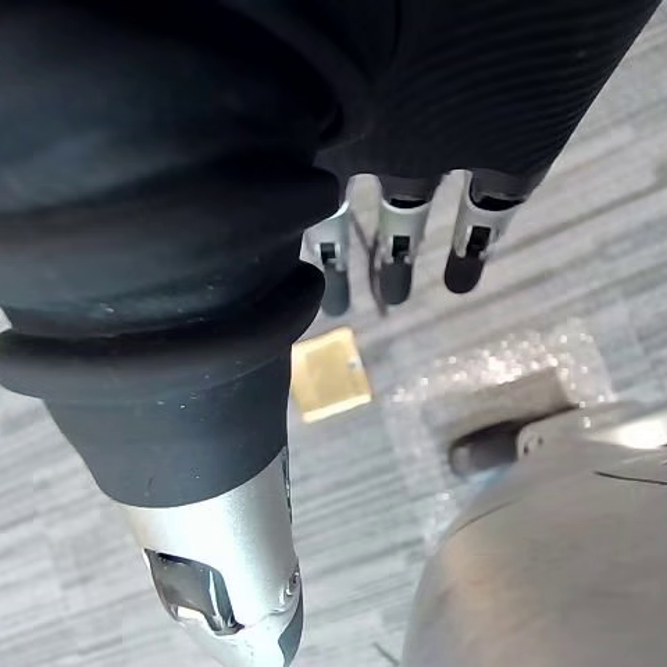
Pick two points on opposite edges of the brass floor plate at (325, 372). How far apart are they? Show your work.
True size ≈ 11.8 cm
Opposite edges: (314, 338), (338, 411)
Size in pixels = √((338 - 314)² + (411 - 338)²) = 77 px
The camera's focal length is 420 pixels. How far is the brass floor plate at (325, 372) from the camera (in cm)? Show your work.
Depth = focal length · true size / size in pixels = 420 · 11.8 / 77 = 64.4 cm
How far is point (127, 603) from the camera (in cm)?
67.8
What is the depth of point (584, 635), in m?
0.120
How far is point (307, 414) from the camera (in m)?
0.643
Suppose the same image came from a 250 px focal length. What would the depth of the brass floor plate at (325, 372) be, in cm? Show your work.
Depth = focal length · true size / size in pixels = 250 · 11.8 / 77 = 38.3 cm
